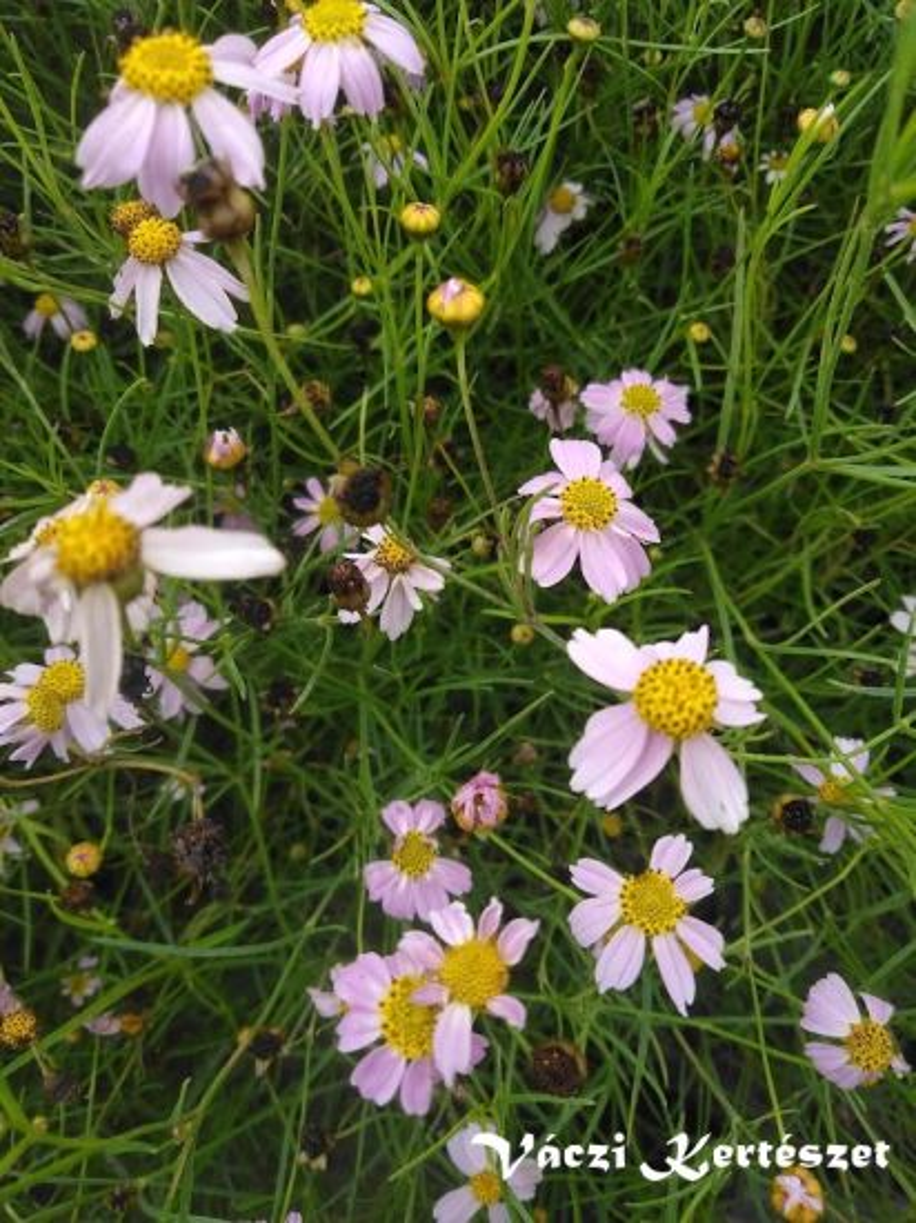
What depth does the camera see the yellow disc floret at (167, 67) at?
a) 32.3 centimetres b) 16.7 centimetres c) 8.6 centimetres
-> b) 16.7 centimetres
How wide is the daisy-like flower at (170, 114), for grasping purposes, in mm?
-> 19 millimetres
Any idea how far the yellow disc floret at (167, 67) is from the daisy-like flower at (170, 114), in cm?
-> 0.4 centimetres
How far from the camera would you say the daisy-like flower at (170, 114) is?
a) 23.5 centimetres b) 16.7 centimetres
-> b) 16.7 centimetres
